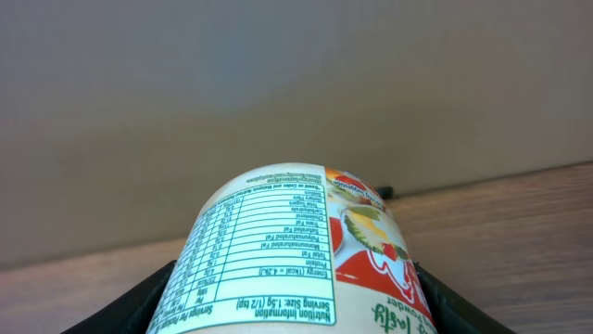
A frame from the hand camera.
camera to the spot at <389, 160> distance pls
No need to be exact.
9 inches
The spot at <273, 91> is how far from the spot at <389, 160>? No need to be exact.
5 inches
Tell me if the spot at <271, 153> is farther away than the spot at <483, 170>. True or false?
false
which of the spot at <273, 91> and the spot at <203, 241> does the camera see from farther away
the spot at <273, 91>
